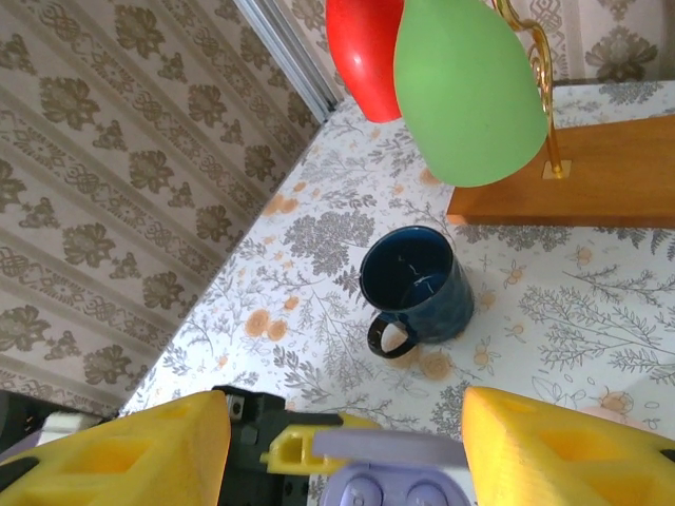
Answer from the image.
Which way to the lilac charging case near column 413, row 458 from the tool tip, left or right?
right
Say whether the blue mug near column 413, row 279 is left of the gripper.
no
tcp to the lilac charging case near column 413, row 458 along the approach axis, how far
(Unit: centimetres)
around 2.4 centimetres
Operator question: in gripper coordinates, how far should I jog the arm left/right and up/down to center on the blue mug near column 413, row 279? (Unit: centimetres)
7.9 centimetres right; 13.9 centimetres down
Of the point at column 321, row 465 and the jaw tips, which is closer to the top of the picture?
the jaw tips
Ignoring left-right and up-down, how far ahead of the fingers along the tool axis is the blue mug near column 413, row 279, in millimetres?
around 313 millimetres
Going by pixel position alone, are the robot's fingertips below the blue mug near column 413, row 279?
yes
